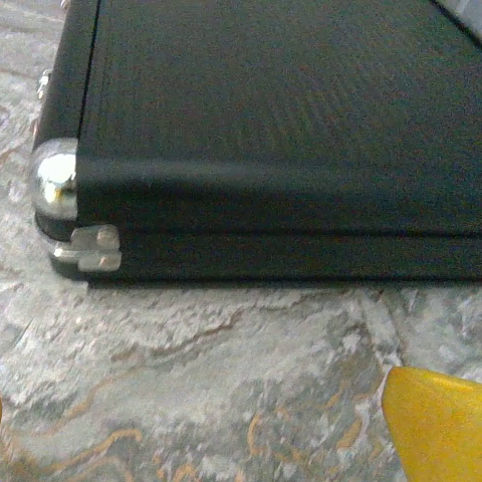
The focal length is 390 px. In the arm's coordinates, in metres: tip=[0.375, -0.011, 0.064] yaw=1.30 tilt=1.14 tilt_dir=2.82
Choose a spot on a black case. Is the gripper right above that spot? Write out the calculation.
Black case: at (287, 151)
Where the gripper would land: (178, 439)
Offset right in the picture ≈ 0.030 m
Offset up in the picture ≈ 0.068 m
Picture right, in the arm's axes = (cos(yaw), sin(yaw)) = (cos(1.30), sin(1.30)) = (0.267, 0.964)
Picture up, in the arm's axes = (-sin(yaw), cos(yaw)) = (-0.964, 0.267)
Move = offset right × picture right + offset up × picture up = 0.030 × (0.267, 0.964) + 0.068 × (-0.964, 0.267) = (-0.058, 0.047) m
Goal = tip + move = (0.375, -0.011) + (-0.058, 0.047) = (0.317, 0.036) m
Distance to move = √((-0.058)² + 0.047²) = 0.075 m
Lined up (within 0.02 m)? 0.075 ≥ 0.02, so no
